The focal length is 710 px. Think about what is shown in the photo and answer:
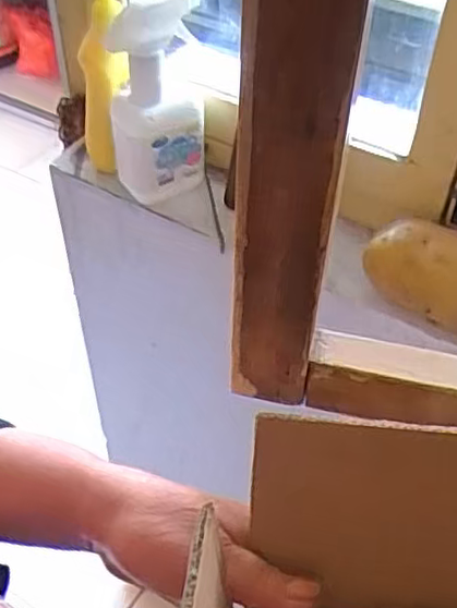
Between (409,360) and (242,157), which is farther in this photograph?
(409,360)

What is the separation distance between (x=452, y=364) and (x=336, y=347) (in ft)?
0.195

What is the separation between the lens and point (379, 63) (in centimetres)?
56.9

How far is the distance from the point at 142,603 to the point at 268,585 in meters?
1.107

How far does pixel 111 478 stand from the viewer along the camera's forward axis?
34.8 cm

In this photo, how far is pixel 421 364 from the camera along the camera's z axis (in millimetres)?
372

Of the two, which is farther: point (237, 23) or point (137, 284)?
point (137, 284)

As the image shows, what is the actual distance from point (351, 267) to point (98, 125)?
0.268 metres

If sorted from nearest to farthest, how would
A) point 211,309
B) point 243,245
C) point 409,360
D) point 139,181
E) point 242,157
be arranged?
point 242,157 < point 243,245 < point 409,360 < point 139,181 < point 211,309

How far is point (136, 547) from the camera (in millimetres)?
331

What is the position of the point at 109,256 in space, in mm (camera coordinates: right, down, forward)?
(-126, -50, 754)

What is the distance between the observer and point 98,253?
762mm

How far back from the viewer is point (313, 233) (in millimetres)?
306

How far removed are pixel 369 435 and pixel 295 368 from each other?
0.224 ft

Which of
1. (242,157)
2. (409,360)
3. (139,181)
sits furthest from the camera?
(139,181)

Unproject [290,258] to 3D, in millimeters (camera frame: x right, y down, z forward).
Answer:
(29, -21, 330)

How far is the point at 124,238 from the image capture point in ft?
2.354

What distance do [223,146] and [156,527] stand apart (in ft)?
1.420

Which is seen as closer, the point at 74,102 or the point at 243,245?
the point at 243,245

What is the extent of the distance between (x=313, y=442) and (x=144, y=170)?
371 mm

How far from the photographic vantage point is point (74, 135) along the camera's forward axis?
0.735 m

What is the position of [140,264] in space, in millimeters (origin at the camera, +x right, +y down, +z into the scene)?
(-91, -41, 731)

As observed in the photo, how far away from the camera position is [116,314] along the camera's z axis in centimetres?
80.5
